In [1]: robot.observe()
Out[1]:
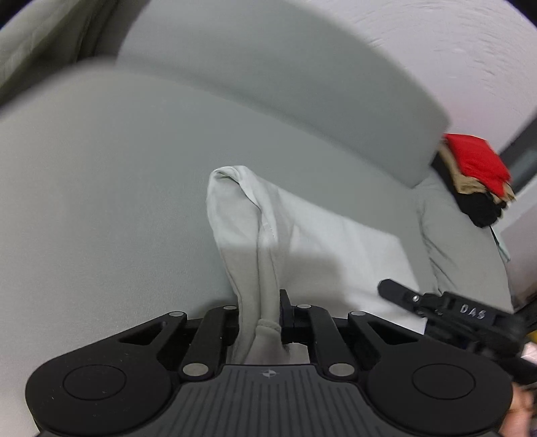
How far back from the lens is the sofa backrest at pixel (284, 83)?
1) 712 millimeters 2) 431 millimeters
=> 2) 431 millimeters
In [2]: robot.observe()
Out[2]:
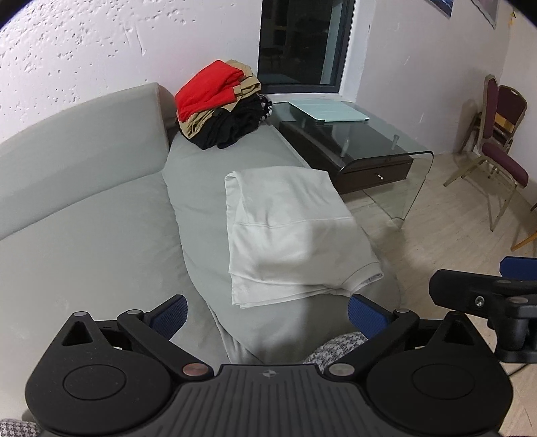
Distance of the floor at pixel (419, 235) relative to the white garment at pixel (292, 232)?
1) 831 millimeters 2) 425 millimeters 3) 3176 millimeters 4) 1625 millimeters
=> 1) 831 millimeters
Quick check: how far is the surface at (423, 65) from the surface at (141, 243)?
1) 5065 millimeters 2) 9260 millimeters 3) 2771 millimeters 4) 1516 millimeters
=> 4) 1516 millimeters
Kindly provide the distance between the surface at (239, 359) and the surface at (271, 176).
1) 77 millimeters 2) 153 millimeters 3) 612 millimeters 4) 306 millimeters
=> 4) 306 millimeters
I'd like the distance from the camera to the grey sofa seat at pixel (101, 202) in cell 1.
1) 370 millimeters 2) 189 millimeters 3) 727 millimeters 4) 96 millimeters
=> 2) 189 millimeters
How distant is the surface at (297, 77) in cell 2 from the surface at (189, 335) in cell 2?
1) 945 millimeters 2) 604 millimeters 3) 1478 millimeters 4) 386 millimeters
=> 1) 945 millimeters
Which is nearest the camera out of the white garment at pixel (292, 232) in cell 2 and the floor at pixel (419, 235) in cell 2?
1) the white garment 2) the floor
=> 1) the white garment
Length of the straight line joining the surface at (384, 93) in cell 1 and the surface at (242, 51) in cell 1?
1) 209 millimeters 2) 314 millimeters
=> 2) 314 millimeters
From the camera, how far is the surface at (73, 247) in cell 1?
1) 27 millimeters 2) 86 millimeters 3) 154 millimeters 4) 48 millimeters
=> 3) 154 millimeters
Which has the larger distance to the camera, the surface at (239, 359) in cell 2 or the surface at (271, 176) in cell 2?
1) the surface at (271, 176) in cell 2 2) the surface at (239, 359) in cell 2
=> 1) the surface at (271, 176) in cell 2
